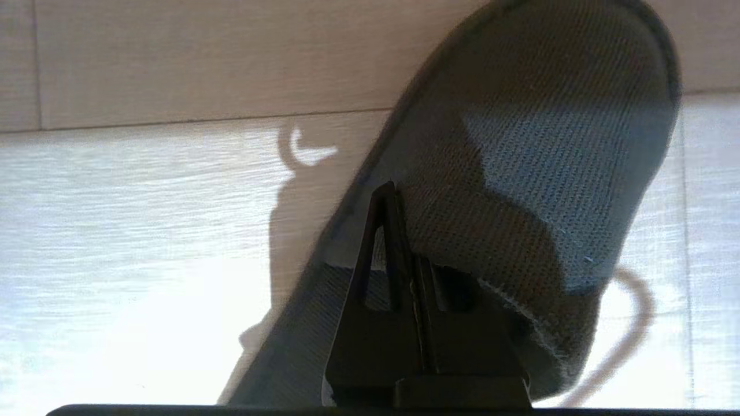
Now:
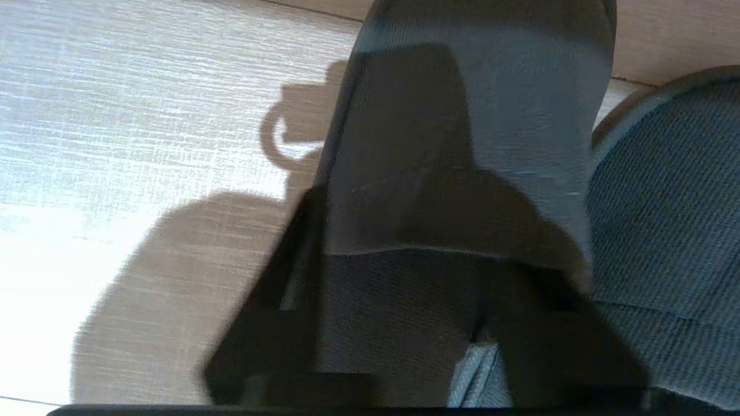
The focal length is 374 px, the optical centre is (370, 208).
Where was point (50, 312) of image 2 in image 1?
out of view
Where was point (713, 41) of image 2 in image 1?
out of view
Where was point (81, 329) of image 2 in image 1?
out of view
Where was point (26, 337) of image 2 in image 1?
out of view
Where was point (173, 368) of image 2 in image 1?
out of view
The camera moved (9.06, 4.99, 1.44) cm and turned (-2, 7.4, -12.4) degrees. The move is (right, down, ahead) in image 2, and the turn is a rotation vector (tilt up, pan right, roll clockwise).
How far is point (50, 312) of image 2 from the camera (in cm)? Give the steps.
Match in image 1: out of view, so can't triangulate
Depth ≈ 16.1 cm
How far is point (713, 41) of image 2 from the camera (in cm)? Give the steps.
Match in image 1: out of view, so can't triangulate
Depth ≈ 17.8 cm
